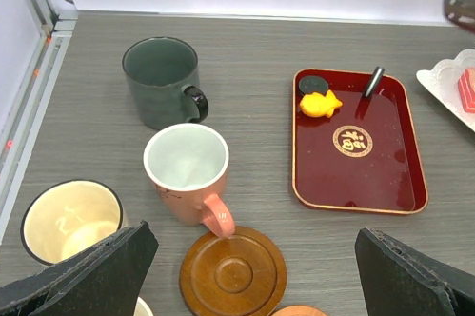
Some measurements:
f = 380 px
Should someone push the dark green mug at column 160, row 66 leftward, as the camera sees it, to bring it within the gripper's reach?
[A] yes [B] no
B
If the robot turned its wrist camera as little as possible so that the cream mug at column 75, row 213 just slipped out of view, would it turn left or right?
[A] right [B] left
A
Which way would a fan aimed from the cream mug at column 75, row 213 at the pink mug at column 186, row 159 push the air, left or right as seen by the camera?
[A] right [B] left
A
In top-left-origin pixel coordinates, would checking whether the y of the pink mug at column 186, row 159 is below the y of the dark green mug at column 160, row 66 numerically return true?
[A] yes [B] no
B
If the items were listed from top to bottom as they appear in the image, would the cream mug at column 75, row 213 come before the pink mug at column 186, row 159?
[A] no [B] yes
A
